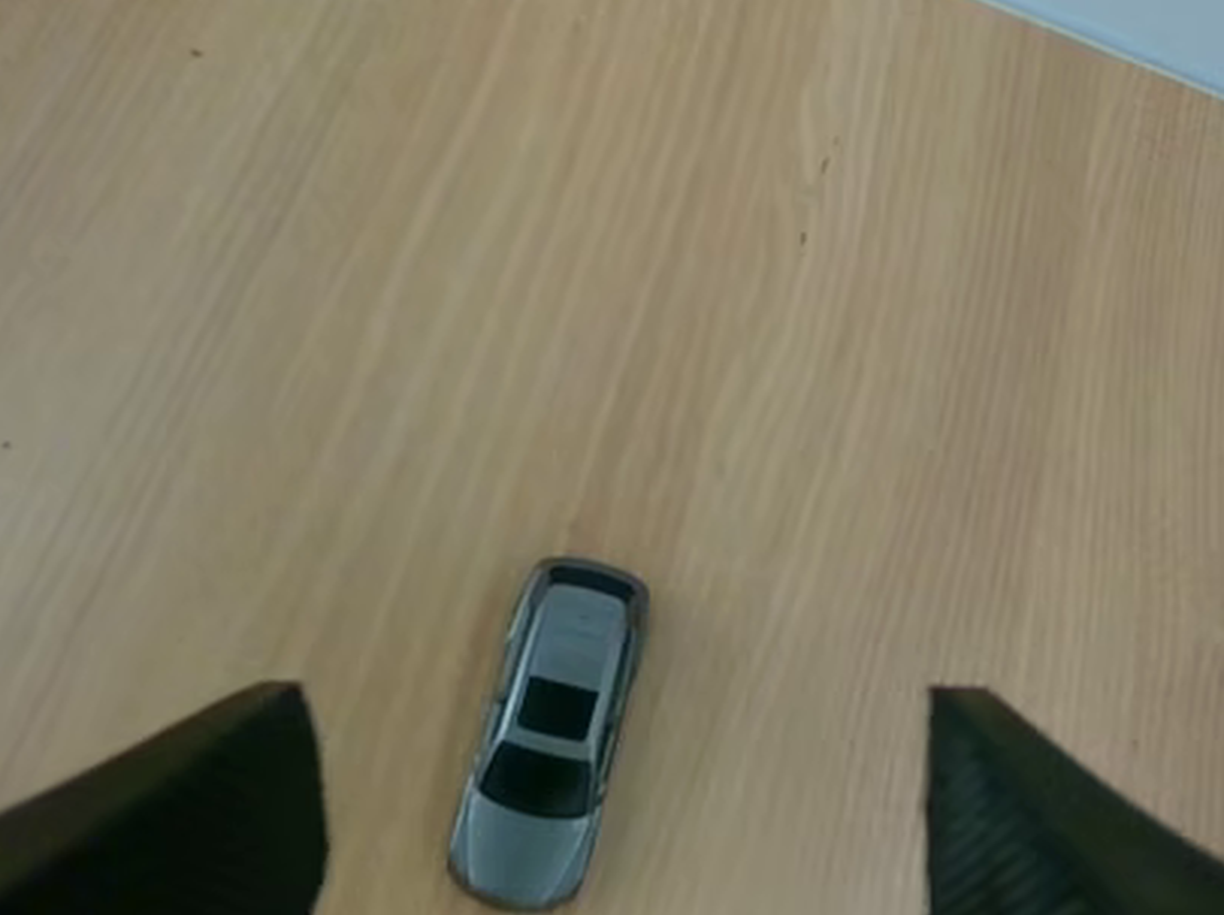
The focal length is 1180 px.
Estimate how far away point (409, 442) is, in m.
0.250
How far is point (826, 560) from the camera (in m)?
0.266
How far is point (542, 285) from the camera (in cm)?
27.0
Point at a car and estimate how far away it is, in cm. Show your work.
Pixel: (548, 747)
Edge pixels: (503, 907), (601, 564)
Apparent size = sqrt((601 - 503)^2 + (907 - 564)^2) = 357 px
True size ≈ 6.6 cm
Depth = focal length * true size / apparent size = 1180 * 6.6 / 357 = 21.8 cm
